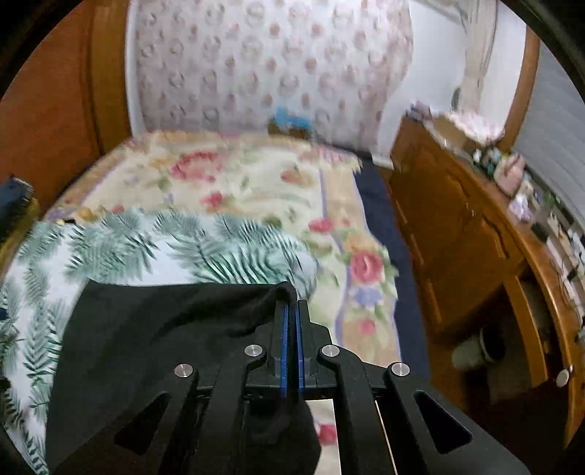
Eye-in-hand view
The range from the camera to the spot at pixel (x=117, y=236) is 10 in.
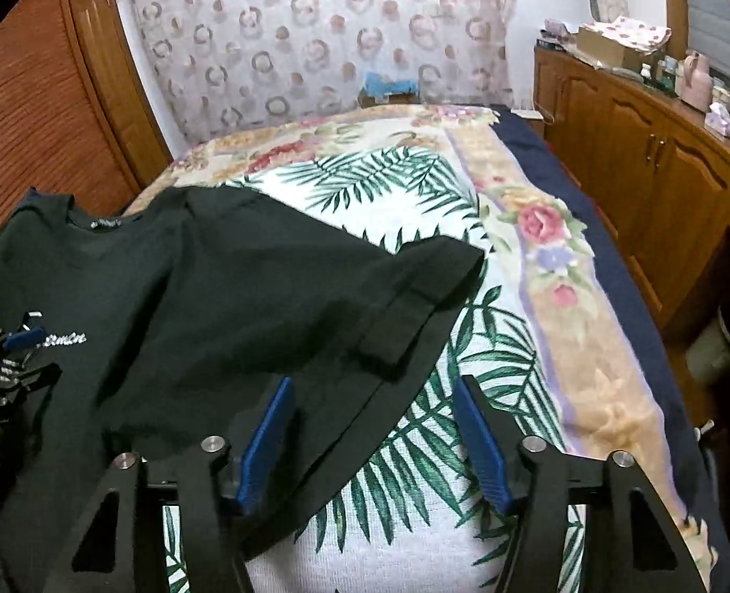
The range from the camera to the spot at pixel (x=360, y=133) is 39 in.
